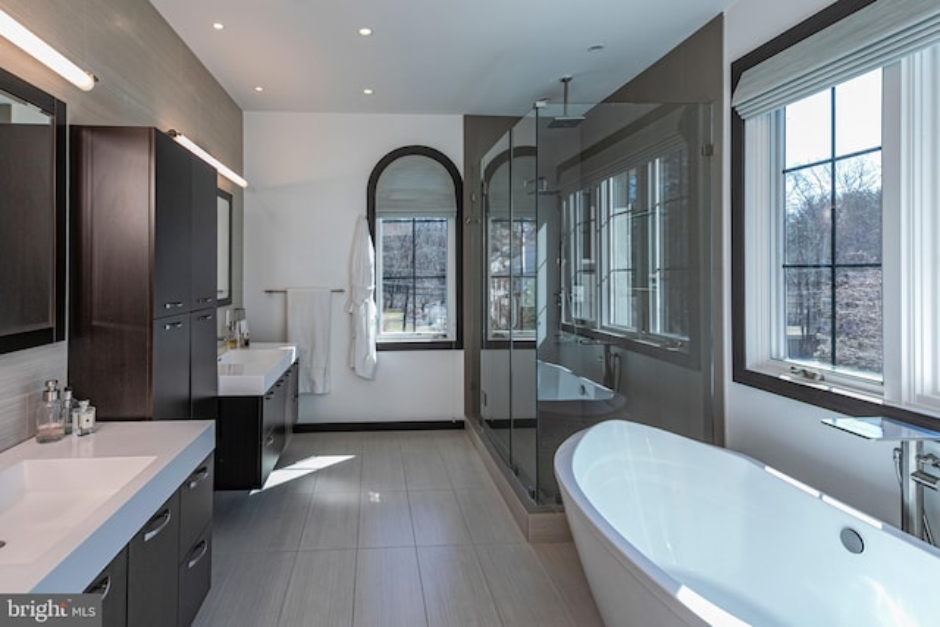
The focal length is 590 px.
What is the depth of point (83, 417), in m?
2.045
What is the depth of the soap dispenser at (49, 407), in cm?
197.5
